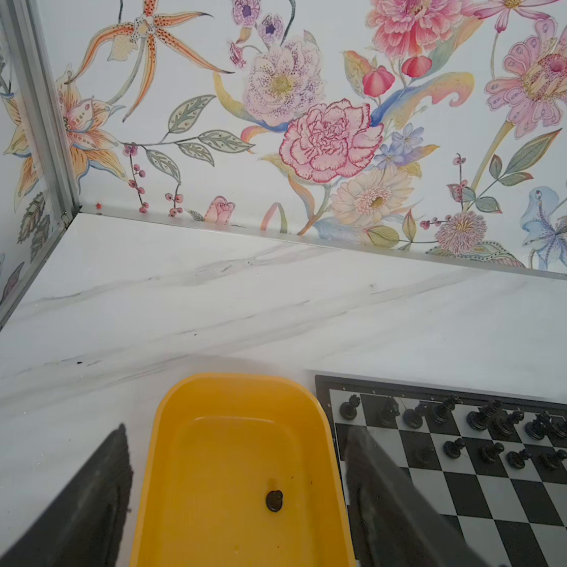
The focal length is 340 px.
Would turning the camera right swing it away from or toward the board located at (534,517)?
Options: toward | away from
toward
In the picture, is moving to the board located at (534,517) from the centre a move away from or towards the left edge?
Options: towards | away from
away from
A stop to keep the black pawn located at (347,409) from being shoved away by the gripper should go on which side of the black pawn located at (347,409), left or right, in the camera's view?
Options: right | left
right
